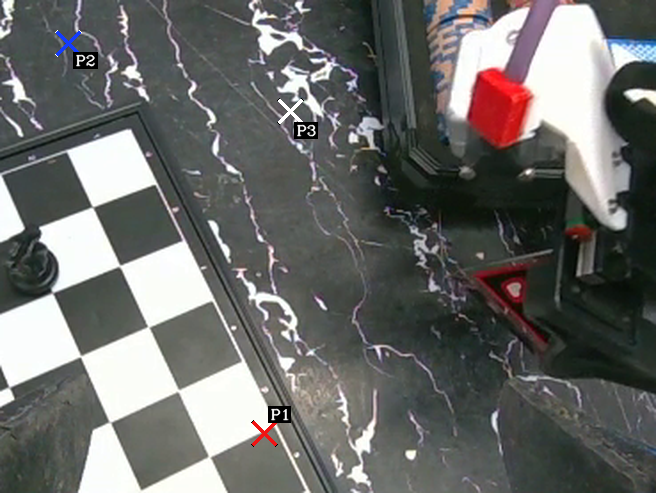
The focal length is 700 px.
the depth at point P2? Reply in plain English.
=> Seen from the camera, point P2 lies at a depth of 16.5 inches.
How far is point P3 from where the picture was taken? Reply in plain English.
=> From the look of it, point P3 is 16.9 inches from the camera.
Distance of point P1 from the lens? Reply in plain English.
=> The camera's distance to point P1 comes out to 13.2 inches.
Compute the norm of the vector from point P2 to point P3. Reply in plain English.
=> The distance from point P2 to point P3 is 5.4 inches.
